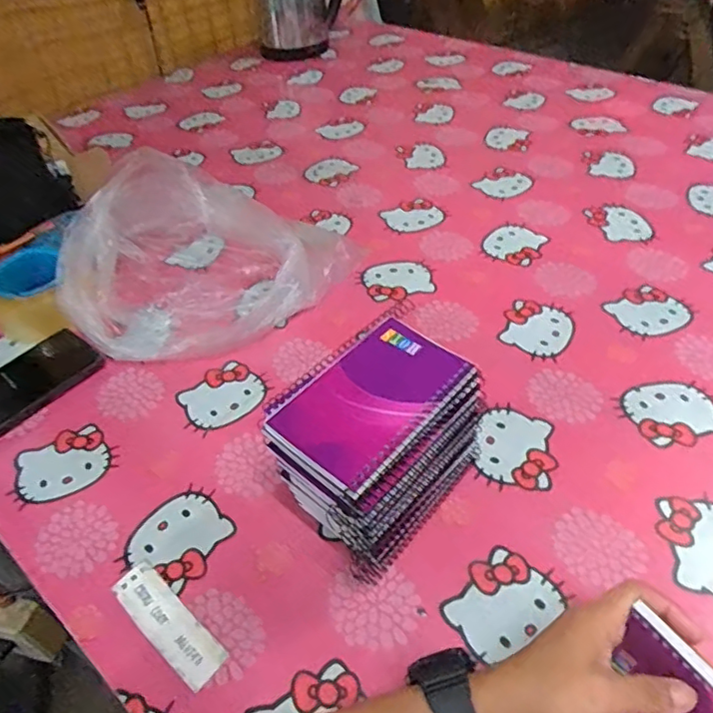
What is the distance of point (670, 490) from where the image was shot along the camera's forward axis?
0.471m

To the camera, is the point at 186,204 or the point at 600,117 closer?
the point at 186,204

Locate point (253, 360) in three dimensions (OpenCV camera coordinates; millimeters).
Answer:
(-108, 5, 601)

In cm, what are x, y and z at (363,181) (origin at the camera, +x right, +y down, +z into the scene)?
(1.1, -26.2, 86.3)

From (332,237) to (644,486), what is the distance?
471 mm

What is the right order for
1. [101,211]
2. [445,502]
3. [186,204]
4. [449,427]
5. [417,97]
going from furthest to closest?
[417,97] → [186,204] → [101,211] → [445,502] → [449,427]

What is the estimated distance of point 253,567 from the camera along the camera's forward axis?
44.7 cm

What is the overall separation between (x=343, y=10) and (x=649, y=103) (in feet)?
2.746

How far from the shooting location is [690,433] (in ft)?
1.677

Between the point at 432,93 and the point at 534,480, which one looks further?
the point at 432,93

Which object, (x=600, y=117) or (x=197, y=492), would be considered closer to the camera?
(x=197, y=492)

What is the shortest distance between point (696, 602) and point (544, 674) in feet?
0.561

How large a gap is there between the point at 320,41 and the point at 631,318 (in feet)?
3.284

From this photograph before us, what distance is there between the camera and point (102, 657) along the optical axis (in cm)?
40.5

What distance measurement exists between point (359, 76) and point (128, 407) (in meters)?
0.914

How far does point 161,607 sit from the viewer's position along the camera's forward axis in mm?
428

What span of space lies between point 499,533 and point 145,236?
56.3 centimetres

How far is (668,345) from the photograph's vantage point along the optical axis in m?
0.586

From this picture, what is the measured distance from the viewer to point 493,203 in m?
0.795

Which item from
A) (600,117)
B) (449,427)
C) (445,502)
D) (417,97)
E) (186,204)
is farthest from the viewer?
(417,97)

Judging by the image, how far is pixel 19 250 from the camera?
2.115ft

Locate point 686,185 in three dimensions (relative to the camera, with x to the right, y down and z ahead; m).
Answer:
(0.456, -0.237, 0.797)

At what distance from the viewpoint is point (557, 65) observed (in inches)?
44.38
